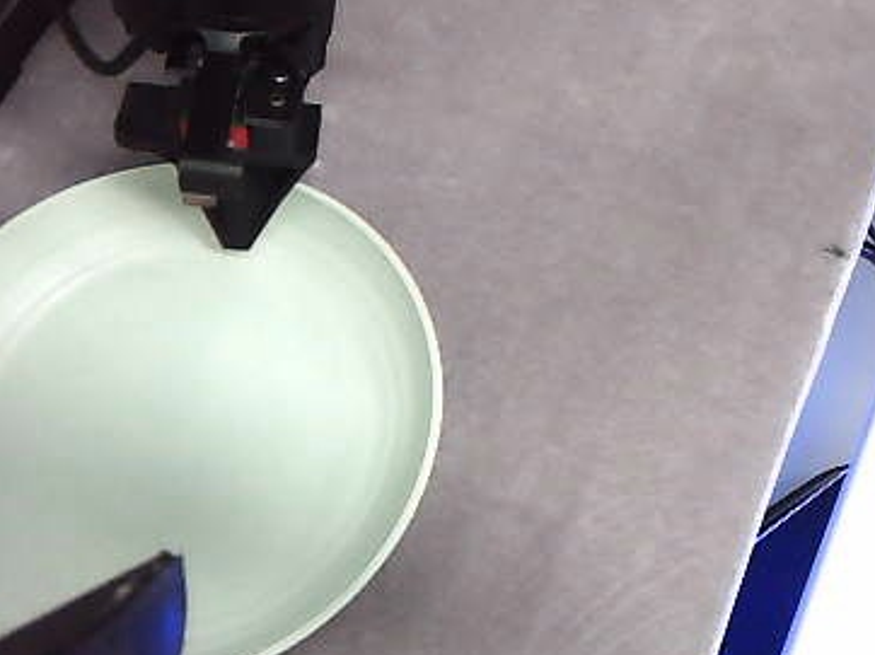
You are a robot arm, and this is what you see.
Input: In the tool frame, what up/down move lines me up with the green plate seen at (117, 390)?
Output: down by 0.085 m
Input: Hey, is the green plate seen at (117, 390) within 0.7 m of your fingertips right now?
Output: yes
